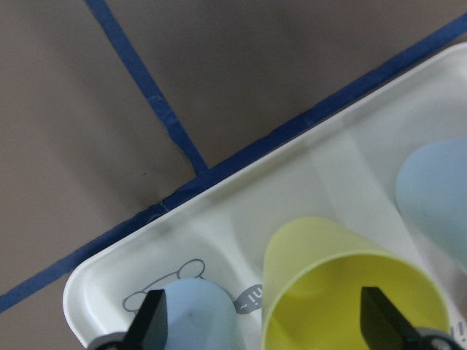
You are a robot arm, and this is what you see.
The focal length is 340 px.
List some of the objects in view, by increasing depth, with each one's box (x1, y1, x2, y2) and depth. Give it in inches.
- light blue plastic cup: [395, 139, 467, 272], 6.7 in
- light blue plastic cup: [164, 279, 245, 350], 6.7 in
- white plastic tray: [63, 44, 467, 350], 8.1 in
- yellow plastic cup: [262, 217, 449, 350], 8.1 in

